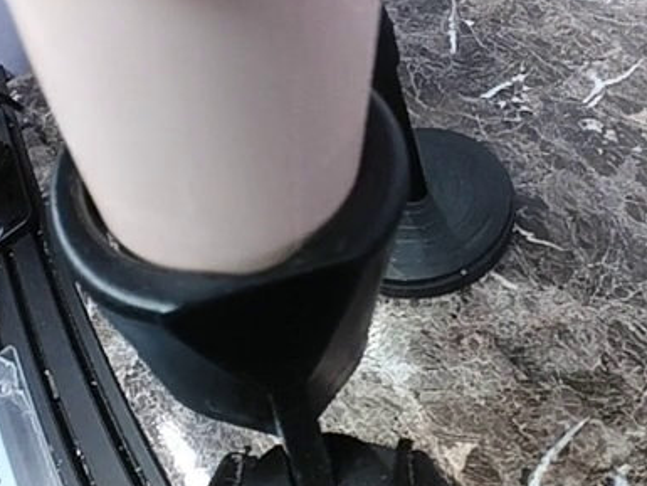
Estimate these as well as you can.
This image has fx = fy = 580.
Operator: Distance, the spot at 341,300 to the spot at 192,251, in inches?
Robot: 0.7 in
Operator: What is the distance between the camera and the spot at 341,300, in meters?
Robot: 0.061 m
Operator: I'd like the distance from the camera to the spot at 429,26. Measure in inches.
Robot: 17.2 in
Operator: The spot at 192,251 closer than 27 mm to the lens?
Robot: no
